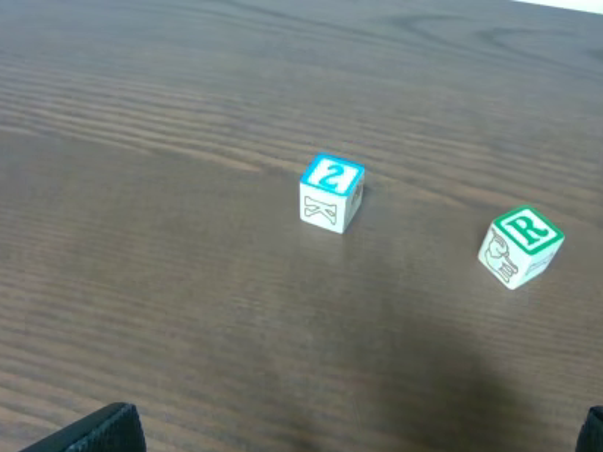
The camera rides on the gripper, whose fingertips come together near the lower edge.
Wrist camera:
From the wrist camera view, how far is the white block located at [331, 180] from the fingertips (millimetres)?
Answer: 187 millimeters
